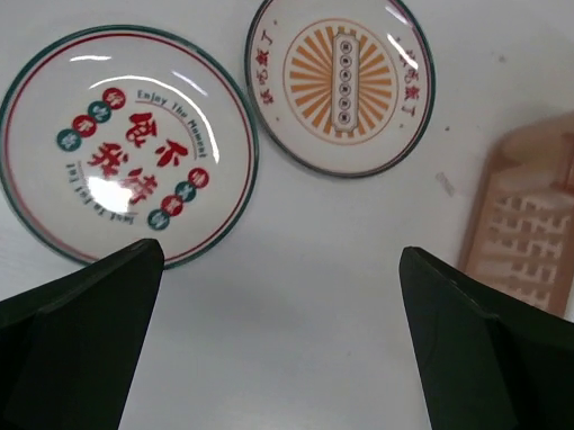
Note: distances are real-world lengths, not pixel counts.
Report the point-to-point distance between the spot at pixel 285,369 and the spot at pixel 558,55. Around 494 millimetres.
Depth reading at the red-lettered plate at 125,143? Around 365 millimetres.
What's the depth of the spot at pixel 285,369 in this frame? Around 416 millimetres.
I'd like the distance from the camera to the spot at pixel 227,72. Around 373 millimetres.
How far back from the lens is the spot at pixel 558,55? Around 530 millimetres.
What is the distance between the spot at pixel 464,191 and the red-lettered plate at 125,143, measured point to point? Around 351 millimetres.
